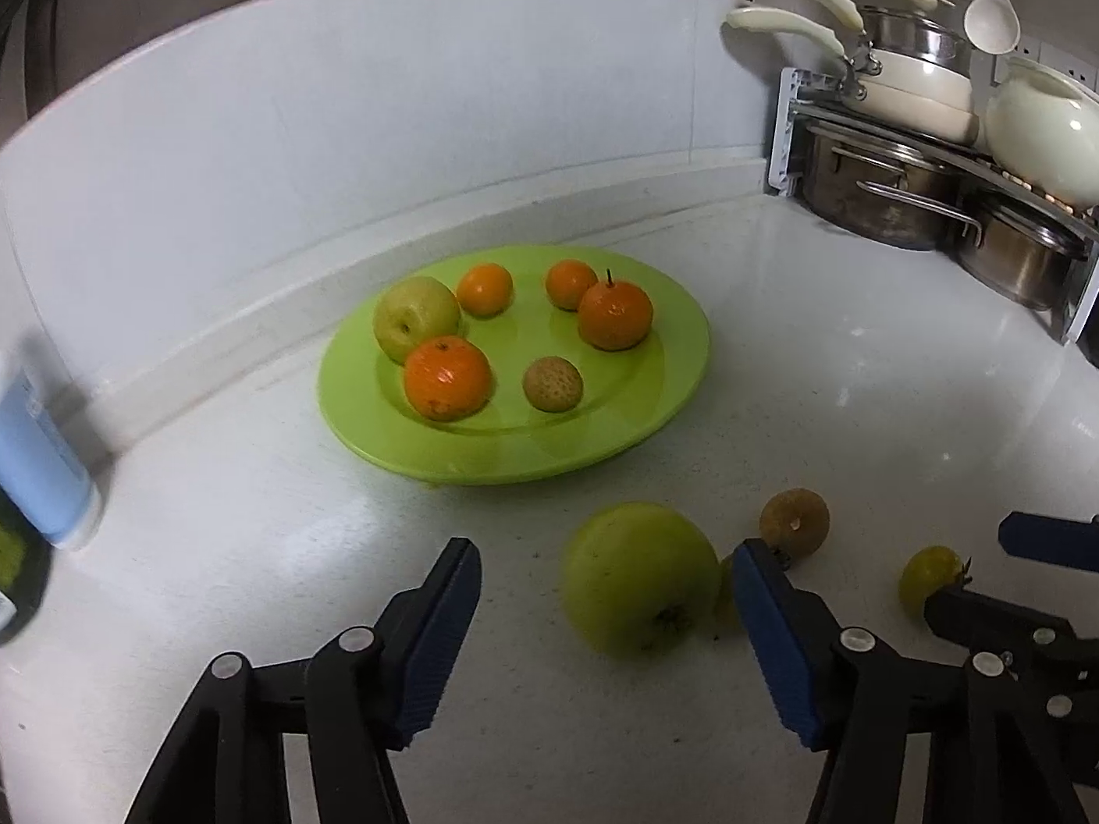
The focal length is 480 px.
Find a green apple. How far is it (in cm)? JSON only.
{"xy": [639, 581], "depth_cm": 12.7}
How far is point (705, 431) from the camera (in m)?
0.230
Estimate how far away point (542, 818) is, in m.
0.109
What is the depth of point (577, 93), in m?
0.330
